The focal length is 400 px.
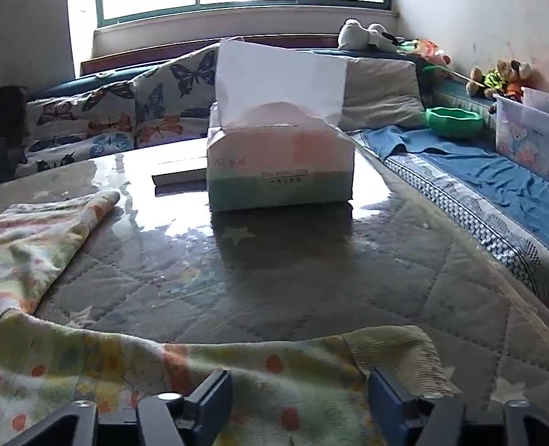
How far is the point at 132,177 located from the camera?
0.435 m

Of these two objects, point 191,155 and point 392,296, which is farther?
point 191,155

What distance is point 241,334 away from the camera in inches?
8.01

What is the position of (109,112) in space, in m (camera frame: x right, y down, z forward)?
(-0.774, -0.539, 1.712)

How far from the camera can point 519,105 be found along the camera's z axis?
1289 millimetres

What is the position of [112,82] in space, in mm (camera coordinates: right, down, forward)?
(-810, -729, 1796)

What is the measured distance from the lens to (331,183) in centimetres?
32.0

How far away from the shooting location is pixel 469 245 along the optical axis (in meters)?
0.271

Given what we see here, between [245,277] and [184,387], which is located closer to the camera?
[184,387]

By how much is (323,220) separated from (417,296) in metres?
0.111

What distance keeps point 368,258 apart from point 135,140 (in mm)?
1672

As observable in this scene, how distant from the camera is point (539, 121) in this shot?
1205 millimetres

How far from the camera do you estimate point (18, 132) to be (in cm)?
164.7

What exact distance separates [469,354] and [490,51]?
2113 mm

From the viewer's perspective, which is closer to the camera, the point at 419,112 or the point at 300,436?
the point at 300,436

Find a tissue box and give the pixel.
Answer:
(281,165)

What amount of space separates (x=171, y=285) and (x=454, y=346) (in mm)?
173

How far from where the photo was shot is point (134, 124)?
5.737 ft
